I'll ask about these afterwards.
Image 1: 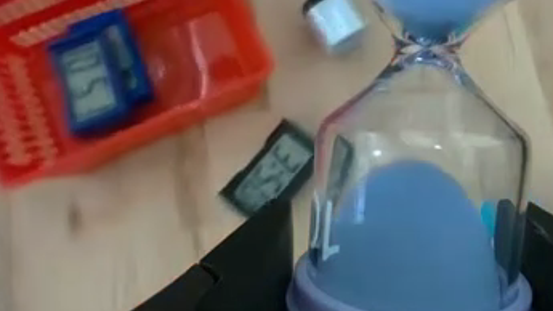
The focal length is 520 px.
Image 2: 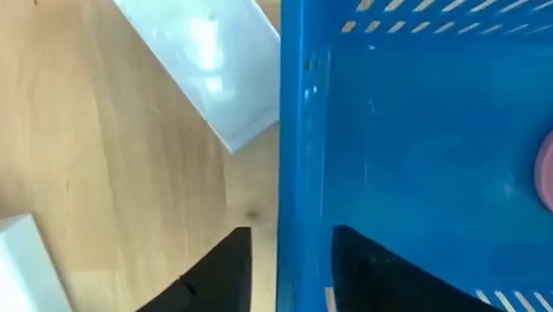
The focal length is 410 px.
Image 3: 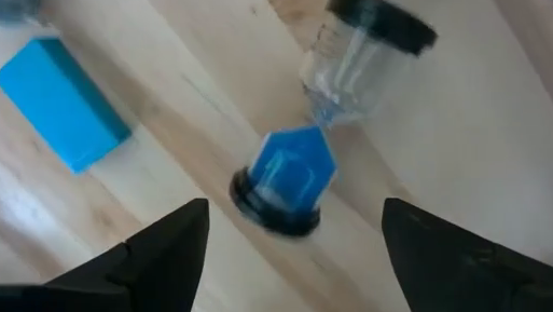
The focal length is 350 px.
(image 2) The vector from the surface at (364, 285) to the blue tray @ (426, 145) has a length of 77 millimetres.
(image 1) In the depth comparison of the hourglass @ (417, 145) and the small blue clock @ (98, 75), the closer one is the hourglass.
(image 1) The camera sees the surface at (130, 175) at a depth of 337 millimetres.
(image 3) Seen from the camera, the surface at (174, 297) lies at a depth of 77 millimetres.
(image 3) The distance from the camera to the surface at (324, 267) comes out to 202 millimetres.
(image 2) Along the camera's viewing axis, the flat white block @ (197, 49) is 124 millimetres out.
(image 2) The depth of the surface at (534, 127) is 142 millimetres.
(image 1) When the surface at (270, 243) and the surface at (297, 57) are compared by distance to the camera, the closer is the surface at (270, 243).
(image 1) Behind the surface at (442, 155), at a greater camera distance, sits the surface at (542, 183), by 233 millimetres.
